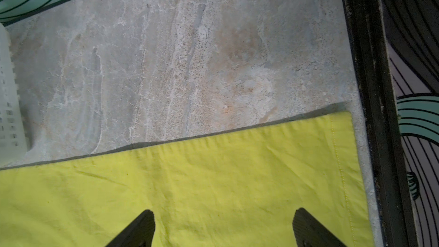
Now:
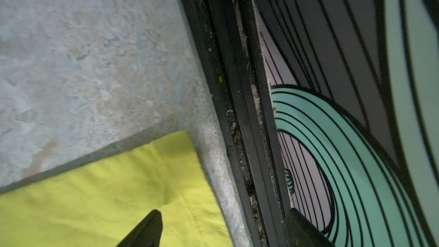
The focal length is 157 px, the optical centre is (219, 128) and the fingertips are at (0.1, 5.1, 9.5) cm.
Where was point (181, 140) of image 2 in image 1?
[346, 115]
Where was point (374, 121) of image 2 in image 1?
out of view
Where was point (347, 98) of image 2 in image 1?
out of view
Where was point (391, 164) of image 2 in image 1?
out of view
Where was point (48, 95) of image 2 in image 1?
[280, 86]
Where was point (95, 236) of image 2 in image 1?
[281, 162]
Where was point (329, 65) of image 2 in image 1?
out of view
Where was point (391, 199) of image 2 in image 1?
out of view
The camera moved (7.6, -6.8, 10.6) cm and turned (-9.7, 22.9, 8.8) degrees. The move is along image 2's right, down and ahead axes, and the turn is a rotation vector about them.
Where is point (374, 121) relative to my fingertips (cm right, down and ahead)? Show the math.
In image 1: out of view, so can't triangulate
Estimated depth: about 8.4 cm
Right of the camera = (x - centre x) * depth / focal length = (374 - 219) * 8.4 / 157 = 8.3 cm
Down from the camera = (y - centre y) * depth / focal length = (121 - 128) * 8.4 / 157 = -0.4 cm
From the fingertips = (right, down, depth) - fingertips = (8.3, -0.4, 8.4) - (0.1, 5.1, 9.5) = (8.2, -5.5, -1.1) cm
Is that point where the fingertips would close? no
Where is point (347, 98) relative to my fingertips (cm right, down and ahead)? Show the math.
In image 1: out of view, so can't triangulate
Estimated depth: about 9.1 cm
Right of the camera = (x - centre x) * depth / focal length = (347 - 219) * 9.1 / 157 = 7.4 cm
Down from the camera = (y - centre y) * depth / focal length = (98 - 128) * 9.1 / 157 = -1.7 cm
From the fingertips = (right, down, depth) - fingertips = (7.4, -1.7, 9.1) - (0.1, 5.1, 9.5) = (7.3, -6.8, -0.4) cm
Is that point where the fingertips would close? no
